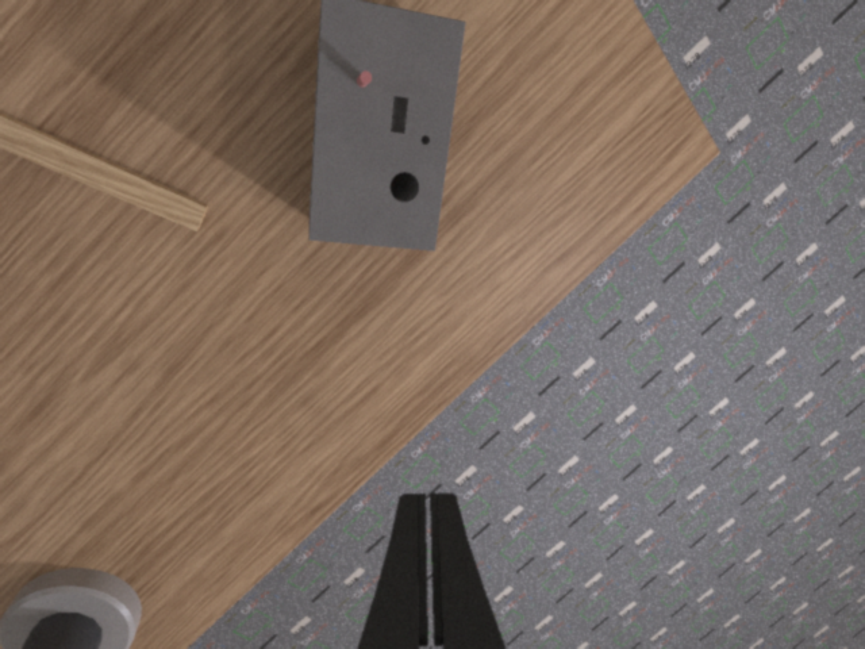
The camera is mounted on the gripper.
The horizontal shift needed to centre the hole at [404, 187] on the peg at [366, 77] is 0.054 m.
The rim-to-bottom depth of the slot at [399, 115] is 0.007 m.
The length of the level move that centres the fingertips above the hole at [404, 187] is 0.070 m.
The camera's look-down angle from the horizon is 66 degrees.
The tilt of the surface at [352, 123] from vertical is 90 degrees.
